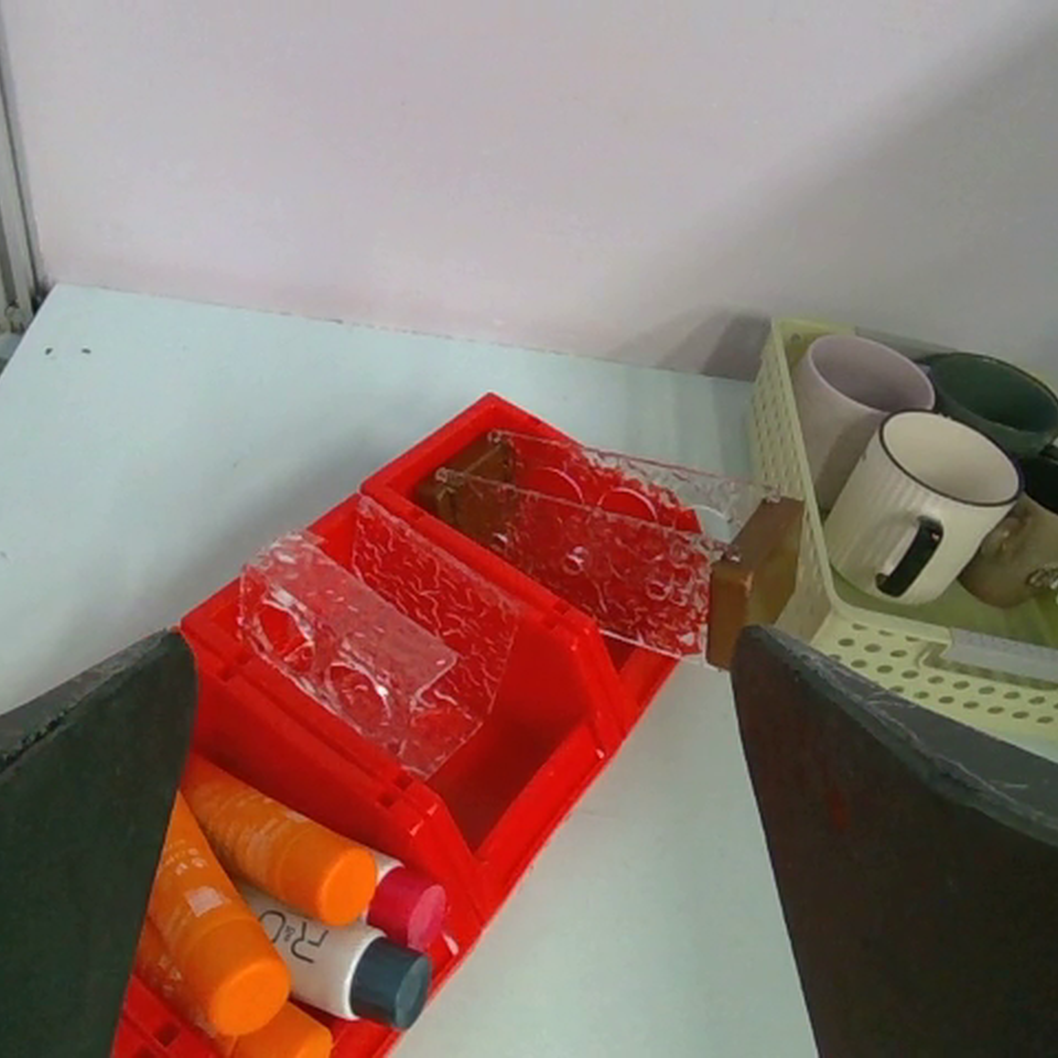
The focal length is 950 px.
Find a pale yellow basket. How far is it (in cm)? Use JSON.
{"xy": [1056, 666], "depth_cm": 48.6}
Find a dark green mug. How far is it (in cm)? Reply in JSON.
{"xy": [990, 395], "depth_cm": 65.5}
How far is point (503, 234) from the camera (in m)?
0.693
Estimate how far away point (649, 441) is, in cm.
69.1
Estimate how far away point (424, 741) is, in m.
0.477
